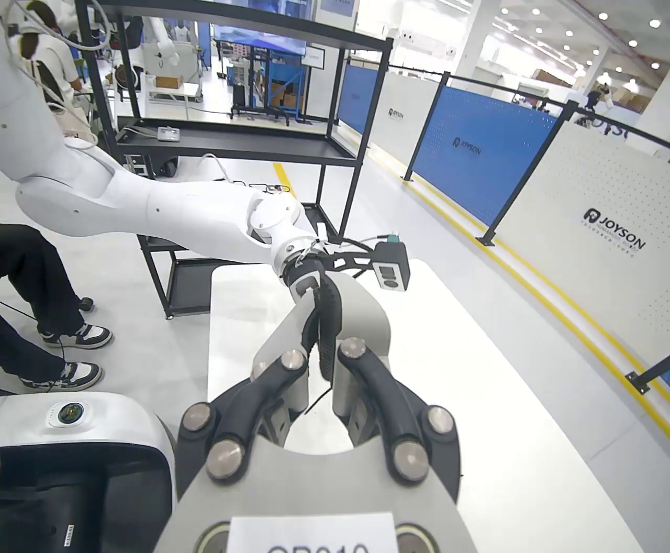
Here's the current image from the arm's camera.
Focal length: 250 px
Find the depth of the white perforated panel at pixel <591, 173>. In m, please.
About 1.14 m from the camera.

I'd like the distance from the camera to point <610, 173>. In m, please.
The depth is 1.08 m.

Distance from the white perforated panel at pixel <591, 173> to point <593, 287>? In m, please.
0.56 m

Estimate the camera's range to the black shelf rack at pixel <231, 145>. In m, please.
Around 0.71 m.

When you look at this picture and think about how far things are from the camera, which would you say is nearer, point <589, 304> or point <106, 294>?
That's point <106, 294>.

